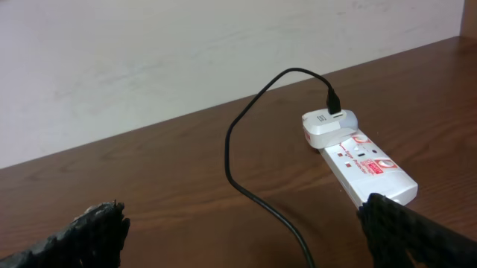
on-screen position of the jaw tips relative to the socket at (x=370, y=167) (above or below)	below
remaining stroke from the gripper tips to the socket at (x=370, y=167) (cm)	16.0
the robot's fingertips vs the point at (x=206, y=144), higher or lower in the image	lower
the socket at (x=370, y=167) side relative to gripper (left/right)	right
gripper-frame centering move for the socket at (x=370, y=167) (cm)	15.0 right, 7.7 down
